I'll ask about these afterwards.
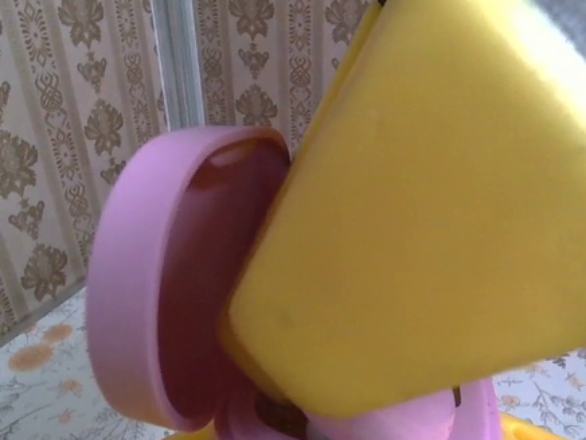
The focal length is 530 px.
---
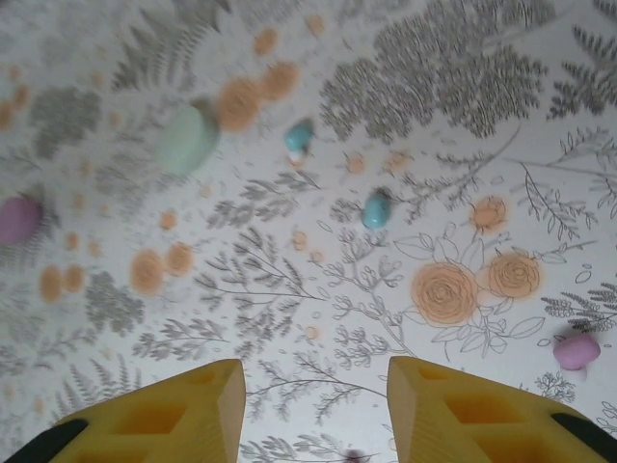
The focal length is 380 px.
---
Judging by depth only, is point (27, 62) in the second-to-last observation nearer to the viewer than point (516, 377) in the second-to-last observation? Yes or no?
No
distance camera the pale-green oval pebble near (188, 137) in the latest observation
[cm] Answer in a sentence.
Relative to the camera, the pale-green oval pebble near (188, 137) in the latest observation sits at a depth of 30.2cm.
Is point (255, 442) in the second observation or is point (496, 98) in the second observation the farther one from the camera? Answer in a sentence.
Of point (255, 442) in the second observation and point (496, 98) in the second observation, the more remote from the camera is point (255, 442) in the second observation.
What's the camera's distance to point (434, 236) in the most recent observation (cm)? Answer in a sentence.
The distance between the lens and point (434, 236) in the most recent observation is 24.0cm.
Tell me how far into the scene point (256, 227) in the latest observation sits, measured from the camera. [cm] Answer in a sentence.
The z-distance from the camera to point (256, 227) in the latest observation is 29.8cm.
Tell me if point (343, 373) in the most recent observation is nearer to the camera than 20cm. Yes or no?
No
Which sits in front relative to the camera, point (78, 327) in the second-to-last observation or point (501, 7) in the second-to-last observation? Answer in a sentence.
Checking point (78, 327) in the second-to-last observation against point (501, 7) in the second-to-last observation, the one with less depth is point (501, 7) in the second-to-last observation.
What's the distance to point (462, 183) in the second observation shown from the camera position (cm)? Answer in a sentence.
Point (462, 183) in the second observation shown is at a depth of 23.5cm.
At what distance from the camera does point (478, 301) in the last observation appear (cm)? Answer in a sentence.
Judging by eye, point (478, 301) in the last observation is 22.6cm from the camera.
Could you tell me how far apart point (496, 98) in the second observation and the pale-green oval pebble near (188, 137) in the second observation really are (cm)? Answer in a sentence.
The vector from point (496, 98) in the second observation to the pale-green oval pebble near (188, 137) in the second observation has a length of 22.5cm.
